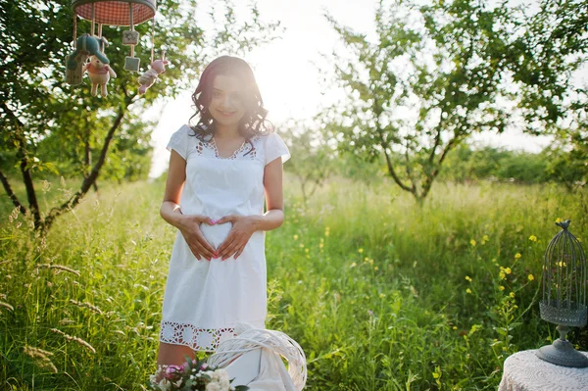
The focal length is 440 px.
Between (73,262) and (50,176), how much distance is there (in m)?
4.70

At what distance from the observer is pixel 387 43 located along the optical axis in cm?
548

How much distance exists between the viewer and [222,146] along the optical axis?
210 cm

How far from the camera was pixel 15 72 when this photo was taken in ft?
10.4

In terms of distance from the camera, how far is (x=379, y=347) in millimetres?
3312

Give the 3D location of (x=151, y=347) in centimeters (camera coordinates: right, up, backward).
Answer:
(-86, -92, -263)

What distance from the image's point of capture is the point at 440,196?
6352mm

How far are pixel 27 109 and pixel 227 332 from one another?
2.78 m

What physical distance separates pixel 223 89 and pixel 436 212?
4.27 metres

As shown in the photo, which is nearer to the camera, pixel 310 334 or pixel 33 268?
pixel 33 268

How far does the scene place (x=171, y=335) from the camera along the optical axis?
1901 millimetres

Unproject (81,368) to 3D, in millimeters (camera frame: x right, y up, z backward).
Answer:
(-1128, -922, -2314)

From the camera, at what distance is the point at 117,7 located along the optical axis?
6.37 ft

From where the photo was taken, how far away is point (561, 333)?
6.84 feet

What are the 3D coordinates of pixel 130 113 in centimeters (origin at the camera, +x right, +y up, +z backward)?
(-174, 88, -464)

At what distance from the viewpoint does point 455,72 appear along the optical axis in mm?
5391

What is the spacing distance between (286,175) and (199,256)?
13.4 metres

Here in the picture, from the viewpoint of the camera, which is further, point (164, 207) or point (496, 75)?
point (496, 75)

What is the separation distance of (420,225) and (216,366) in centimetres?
437

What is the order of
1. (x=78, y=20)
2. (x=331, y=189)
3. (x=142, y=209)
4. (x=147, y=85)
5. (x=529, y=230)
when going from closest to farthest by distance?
(x=147, y=85), (x=78, y=20), (x=529, y=230), (x=142, y=209), (x=331, y=189)

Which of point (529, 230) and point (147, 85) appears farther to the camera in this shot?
point (529, 230)

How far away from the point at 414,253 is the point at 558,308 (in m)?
3.08

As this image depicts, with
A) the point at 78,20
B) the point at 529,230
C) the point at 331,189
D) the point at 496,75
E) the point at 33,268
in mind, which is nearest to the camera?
the point at 33,268
